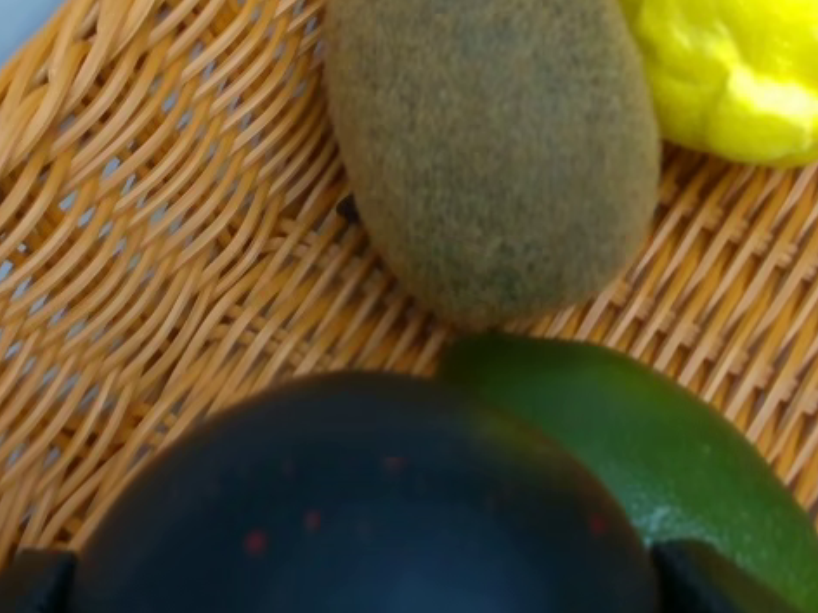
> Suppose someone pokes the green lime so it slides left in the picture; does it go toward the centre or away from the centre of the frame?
Toward the centre
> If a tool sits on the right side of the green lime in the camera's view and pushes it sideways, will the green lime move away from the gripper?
No
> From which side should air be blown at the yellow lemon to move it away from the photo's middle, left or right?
Left
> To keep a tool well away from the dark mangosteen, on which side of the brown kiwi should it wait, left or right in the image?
Right
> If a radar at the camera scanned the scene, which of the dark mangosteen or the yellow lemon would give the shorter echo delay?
The dark mangosteen
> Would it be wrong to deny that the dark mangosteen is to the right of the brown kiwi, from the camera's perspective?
No
